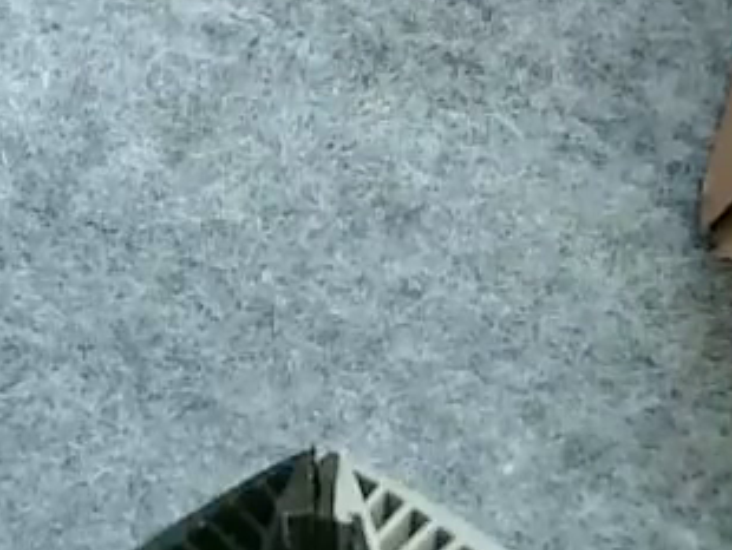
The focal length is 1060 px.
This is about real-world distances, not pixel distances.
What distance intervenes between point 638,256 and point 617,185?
1.2 cm

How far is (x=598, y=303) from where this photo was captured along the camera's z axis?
0.534 ft

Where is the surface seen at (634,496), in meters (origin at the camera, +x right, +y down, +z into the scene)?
(0.039, 0.033, 0.155)

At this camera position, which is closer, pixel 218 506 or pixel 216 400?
pixel 218 506

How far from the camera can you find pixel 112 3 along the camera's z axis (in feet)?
0.56

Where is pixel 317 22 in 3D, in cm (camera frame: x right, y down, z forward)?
(-0.8, -4.1, 17.3)

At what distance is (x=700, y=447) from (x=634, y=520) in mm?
15

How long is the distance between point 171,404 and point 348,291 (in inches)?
1.23

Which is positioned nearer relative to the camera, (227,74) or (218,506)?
(218,506)

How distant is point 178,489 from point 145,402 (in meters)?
0.01

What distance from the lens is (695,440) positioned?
0.16 m

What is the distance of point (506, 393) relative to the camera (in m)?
0.16

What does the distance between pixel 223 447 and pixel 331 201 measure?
4.1cm

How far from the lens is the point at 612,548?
6.02 inches

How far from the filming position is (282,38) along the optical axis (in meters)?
0.17

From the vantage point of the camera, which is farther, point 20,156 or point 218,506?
point 20,156

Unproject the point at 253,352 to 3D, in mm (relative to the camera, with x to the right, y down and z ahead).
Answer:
(-17, 12, 158)

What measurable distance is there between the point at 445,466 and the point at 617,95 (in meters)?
0.07

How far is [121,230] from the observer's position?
0.16 meters

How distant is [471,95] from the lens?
0.564ft

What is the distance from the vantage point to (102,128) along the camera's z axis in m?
0.17
